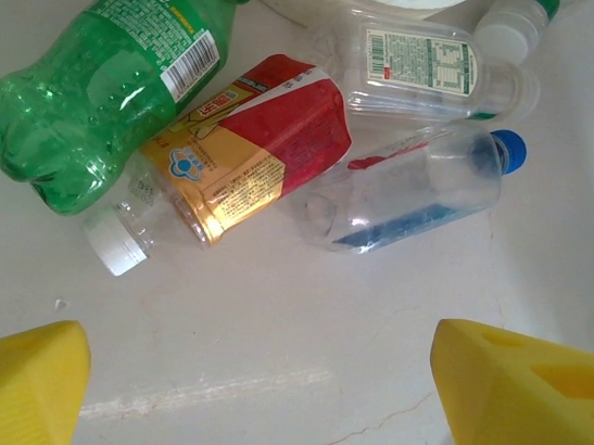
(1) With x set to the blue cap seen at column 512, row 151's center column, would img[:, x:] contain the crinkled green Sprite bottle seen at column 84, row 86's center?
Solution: No
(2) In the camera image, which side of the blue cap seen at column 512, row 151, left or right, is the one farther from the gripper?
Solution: Right
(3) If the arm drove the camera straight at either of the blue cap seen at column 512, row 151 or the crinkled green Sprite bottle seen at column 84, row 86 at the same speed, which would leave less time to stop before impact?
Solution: The crinkled green Sprite bottle
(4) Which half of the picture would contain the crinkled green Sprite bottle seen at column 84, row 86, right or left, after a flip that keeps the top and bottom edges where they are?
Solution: Right
